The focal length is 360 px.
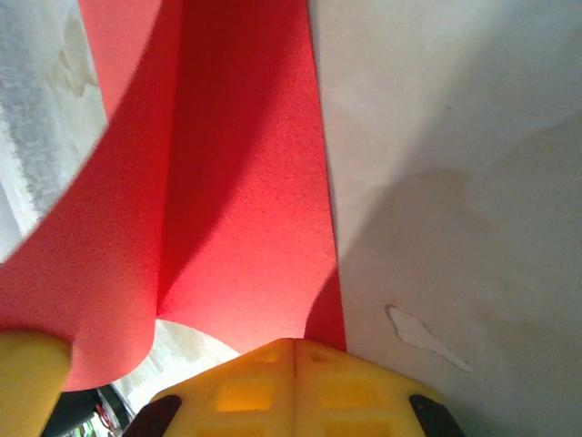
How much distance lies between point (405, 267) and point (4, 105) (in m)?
0.377

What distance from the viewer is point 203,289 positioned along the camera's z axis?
0.115 meters

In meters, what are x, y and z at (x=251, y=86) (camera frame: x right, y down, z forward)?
(-0.008, -0.027, 0.071)

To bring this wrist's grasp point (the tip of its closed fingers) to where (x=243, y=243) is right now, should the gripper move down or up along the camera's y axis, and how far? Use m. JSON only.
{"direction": "up", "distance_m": 0.030}

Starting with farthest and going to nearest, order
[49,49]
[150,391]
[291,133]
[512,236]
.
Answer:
1. [150,391]
2. [49,49]
3. [291,133]
4. [512,236]

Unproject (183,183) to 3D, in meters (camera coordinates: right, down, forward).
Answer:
(-0.029, -0.011, 0.097)

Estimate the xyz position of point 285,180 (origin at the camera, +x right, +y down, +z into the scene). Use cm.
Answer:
(-0.1, -0.9, 7.4)

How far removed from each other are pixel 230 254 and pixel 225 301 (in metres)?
0.019

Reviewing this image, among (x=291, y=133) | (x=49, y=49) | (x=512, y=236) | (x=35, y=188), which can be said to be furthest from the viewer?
(x=35, y=188)

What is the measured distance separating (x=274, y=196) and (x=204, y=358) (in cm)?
9.8

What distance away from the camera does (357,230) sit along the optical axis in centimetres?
6.7

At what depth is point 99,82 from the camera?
0.133 metres

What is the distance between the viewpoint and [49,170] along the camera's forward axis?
254 millimetres

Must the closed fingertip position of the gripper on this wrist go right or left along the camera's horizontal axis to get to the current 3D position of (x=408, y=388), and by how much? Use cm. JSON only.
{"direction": "right", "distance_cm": 2.1}

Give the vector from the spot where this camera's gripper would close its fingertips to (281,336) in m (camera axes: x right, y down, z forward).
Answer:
(-0.003, -0.005, 0.002)

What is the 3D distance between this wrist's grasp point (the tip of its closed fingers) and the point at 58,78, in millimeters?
169

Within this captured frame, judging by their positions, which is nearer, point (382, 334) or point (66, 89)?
point (382, 334)

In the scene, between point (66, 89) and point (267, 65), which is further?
point (66, 89)

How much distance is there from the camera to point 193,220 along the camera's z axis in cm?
10.2

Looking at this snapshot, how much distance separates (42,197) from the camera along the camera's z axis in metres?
0.314

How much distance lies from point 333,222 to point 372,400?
0.113ft

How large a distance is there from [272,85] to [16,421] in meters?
0.080

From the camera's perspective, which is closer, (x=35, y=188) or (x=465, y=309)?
(x=465, y=309)

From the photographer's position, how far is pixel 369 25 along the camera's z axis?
5.2cm

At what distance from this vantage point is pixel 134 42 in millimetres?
105

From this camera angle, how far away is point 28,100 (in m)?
0.229

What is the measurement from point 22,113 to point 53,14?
0.502 ft
